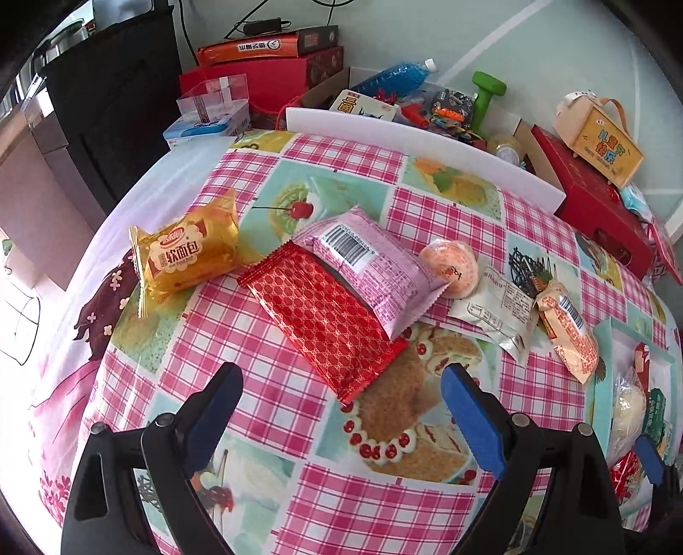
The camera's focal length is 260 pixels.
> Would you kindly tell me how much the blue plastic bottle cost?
I'm sorry, but the photo doesn't show what the bottle cost, so I can't tell.
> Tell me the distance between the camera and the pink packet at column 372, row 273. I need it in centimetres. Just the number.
17.0
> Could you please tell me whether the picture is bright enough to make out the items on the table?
Yes, the scene is well lit and the items on the table are easy to make out.
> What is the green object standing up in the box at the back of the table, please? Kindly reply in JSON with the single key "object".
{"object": "dumbbell"}
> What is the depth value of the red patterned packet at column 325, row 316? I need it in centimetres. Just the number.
17.7
